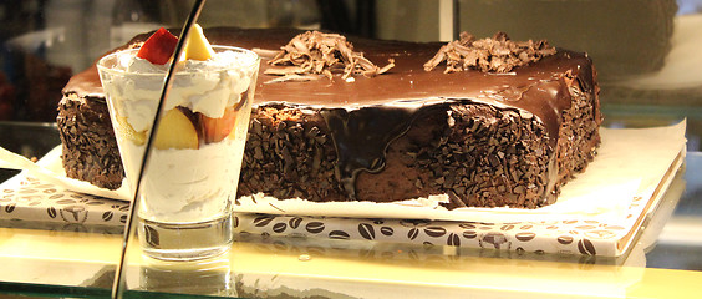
Compute the depth of point (393, 113) in camera coordinates. In inches, please.
28.8
What's the camera depth reading for the strawberry located at (158, 47) in inches?
25.4
How far apart, point to point, are the parfait dessert located at (183, 137) and the strawberry located at (158, 47) in inches?
1.7
The parfait dessert located at (183, 137) is how far from the camera in inches?
25.7
What's the z-distance of the chocolate cake located at (390, 122) from the camera in inches?
28.8
Can you tell how far point (76, 194) is from the camera in inches?
31.0
i need the depth for point (39, 35)
In inches, please.
35.7
At what distance from the camera does point (248, 197) appear in inches?
29.8
